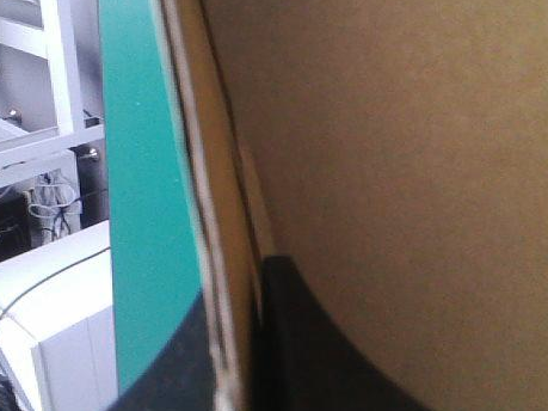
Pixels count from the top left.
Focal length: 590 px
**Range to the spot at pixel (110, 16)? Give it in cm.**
42.8 centimetres.

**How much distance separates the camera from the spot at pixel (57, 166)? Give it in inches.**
77.9 inches.

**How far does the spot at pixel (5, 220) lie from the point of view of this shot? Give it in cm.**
204.2 centimetres.

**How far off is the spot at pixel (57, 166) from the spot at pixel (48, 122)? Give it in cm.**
31.2 centimetres.

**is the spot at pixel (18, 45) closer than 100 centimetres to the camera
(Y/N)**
N.

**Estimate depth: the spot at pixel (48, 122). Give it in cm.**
219.8 centimetres.

